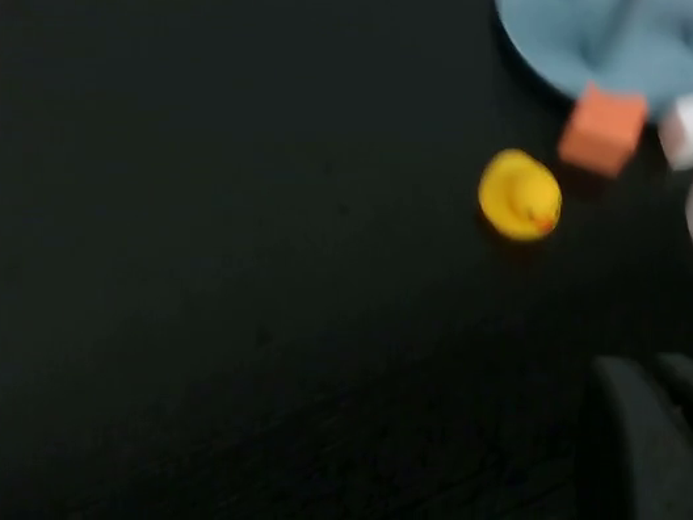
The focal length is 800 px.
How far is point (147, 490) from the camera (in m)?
0.41
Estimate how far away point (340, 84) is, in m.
0.54
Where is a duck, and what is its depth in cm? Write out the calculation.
Pixel: (520, 193)
Edge pixels: (487, 165), (553, 230)
Size in pixels = √((553 − 487)² + (230 − 165)²) = 93 px
Actual size ≈ 5.7 cm
Depth = focal length × actual size ÷ size in pixels = 800 × 5.7 ÷ 93 = 49.0 cm
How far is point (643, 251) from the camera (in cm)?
47.6
